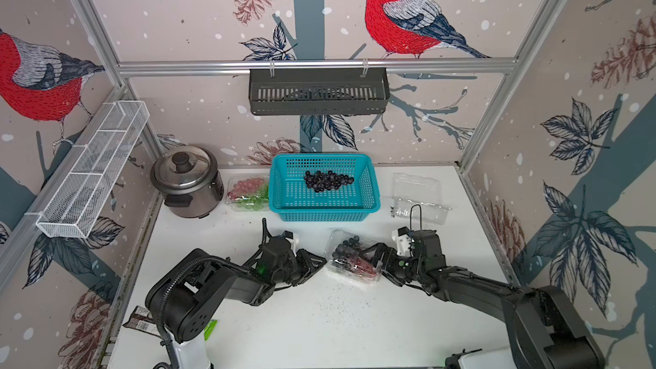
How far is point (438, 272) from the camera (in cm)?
68.7
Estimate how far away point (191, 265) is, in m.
0.489
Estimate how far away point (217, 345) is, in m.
0.835
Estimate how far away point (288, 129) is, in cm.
115.6
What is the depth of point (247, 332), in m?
0.850
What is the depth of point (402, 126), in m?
1.159
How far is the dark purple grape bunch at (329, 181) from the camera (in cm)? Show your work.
Edges: (305, 181), (353, 181)
Real span ≈ 18.0 cm
Span in the image = 353 - 305 = 48 px
Focal length ≈ 310 px
Distance = focal length · real span / span in the image = 310 · 18.0 / 48 = 116.2 cm
